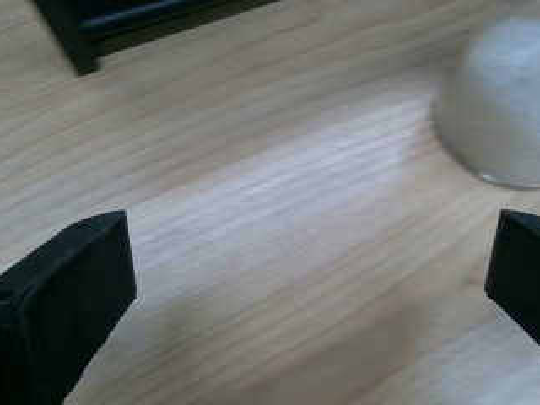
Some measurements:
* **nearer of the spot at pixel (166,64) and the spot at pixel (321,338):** the spot at pixel (321,338)
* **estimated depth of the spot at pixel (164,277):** 11.1 cm
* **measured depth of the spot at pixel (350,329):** 10.5 cm
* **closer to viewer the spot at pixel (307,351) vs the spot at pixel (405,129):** the spot at pixel (307,351)
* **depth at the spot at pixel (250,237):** 11.7 cm
